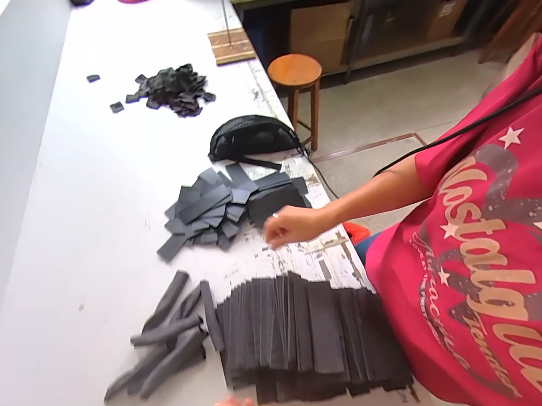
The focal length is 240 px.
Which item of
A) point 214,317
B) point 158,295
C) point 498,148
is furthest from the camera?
point 158,295

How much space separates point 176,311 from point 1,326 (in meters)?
0.442

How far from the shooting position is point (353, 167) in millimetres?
1711

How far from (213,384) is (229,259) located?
266mm

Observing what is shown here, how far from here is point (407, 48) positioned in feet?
7.203

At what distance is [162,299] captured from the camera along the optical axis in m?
0.563

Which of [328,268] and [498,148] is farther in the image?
[328,268]

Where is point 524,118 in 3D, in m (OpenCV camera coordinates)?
(0.228, -0.076, 0.217)

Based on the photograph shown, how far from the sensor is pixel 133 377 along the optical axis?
48.4 cm

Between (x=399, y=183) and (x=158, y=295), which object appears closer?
(x=399, y=183)

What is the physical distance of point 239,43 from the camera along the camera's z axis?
1.139 m

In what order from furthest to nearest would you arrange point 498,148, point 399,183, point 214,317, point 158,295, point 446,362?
point 158,295 > point 214,317 > point 399,183 > point 446,362 > point 498,148

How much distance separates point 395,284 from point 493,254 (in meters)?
0.191

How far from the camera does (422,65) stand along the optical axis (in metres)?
2.289

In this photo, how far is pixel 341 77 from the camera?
2.142 metres

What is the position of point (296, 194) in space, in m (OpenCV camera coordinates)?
(0.073, -0.026, 0.699)

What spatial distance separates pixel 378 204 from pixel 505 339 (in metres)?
0.261

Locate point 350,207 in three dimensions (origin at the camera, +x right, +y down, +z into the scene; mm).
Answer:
(145, 8, 440)

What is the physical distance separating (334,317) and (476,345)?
249 millimetres

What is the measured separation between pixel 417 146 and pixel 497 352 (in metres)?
1.912

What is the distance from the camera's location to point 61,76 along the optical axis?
3.988ft

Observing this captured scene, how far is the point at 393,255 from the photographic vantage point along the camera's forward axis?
40.9cm

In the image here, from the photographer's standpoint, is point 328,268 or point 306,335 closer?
point 306,335
